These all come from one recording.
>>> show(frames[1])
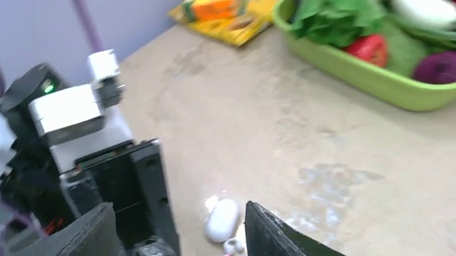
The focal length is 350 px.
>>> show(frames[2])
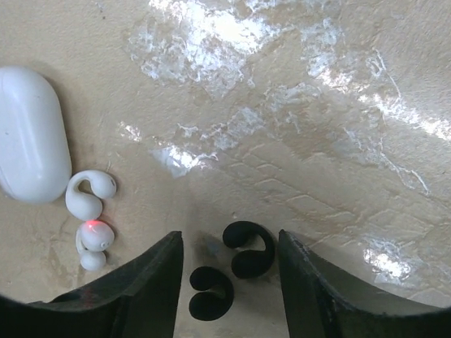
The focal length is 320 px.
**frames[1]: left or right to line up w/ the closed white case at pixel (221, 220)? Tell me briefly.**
Right, no doubt.

